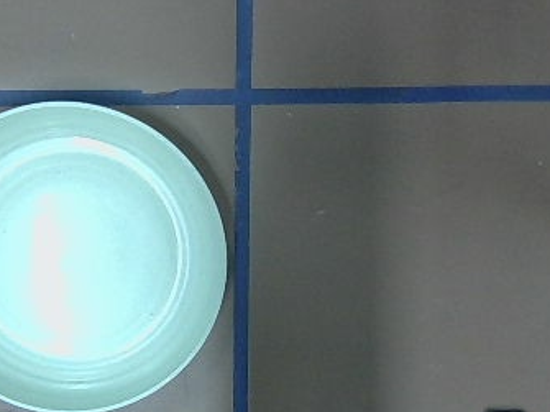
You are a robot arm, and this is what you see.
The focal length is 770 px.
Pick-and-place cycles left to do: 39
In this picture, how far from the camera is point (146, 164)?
~475 mm.
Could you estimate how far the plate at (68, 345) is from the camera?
~489 mm.
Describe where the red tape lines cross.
The tape lines are blue, not red, and they cross near the top of the view, a little left of the middle.
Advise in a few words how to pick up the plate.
Grip the rim gently and keep it level.
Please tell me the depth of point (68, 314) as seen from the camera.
~487 mm.
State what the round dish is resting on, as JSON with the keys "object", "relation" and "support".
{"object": "plate", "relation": "on", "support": "grey surface"}
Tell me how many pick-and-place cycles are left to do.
There are 39 pick-and-place cycles left to do.
